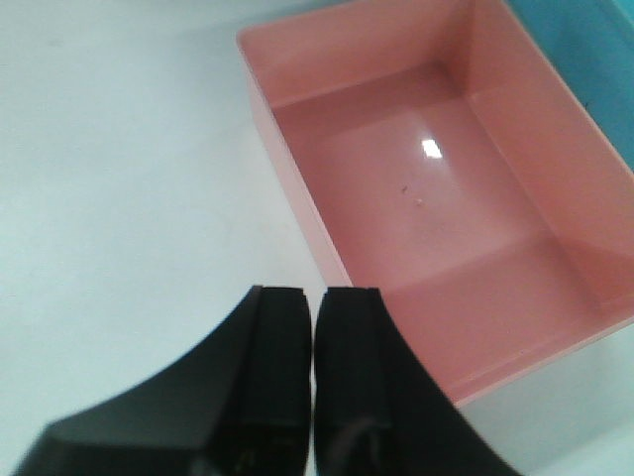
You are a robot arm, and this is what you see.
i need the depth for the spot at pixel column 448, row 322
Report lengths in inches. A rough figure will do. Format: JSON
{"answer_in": 15}
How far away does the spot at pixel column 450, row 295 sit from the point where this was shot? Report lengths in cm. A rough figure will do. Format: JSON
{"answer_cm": 40}
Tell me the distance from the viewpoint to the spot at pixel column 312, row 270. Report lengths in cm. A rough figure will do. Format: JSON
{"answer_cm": 40}
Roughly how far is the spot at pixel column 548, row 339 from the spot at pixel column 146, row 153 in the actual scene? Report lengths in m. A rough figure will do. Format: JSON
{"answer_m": 0.36}
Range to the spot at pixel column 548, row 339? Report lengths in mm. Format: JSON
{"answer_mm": 391}
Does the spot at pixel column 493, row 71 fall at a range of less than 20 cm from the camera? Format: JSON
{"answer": false}
